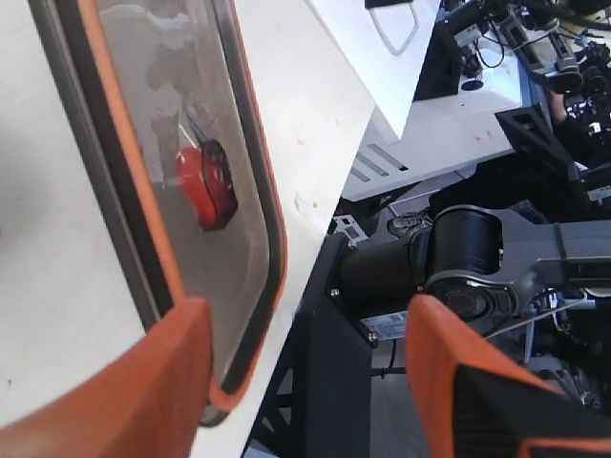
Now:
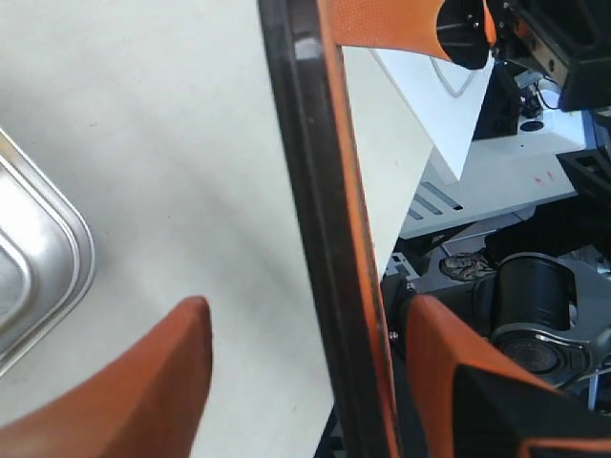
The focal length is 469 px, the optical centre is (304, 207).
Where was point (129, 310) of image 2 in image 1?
[49, 279]
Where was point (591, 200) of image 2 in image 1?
[527, 156]
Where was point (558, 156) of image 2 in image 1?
[496, 114]
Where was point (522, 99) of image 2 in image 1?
[463, 58]
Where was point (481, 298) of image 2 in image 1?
[417, 250]
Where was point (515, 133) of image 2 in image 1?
[456, 92]
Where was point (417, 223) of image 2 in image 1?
[365, 185]
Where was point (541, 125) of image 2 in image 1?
[481, 84]
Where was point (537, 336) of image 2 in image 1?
[468, 282]
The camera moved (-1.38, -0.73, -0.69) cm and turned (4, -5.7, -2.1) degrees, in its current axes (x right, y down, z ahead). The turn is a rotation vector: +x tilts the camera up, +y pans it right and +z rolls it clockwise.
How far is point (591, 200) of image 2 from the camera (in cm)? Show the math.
Match in image 1: (527, 156)
Lens distortion: small
Without the rotation = (527, 156) rotated by (-4, 5.7, 2.1) degrees = (587, 197)
Parallax in x = 587 − 591 = -4 px, too small to triangulate
Estimated depth ≈ 154.8 cm
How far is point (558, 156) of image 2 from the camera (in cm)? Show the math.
Match in image 1: (496, 114)
Lens distortion: small
Without the rotation = (496, 114) rotated by (-4, 5.7, 2.1) degrees = (553, 152)
Parallax in x = 553 − 558 = -5 px, too small to triangulate
Estimated depth ≈ 144.9 cm
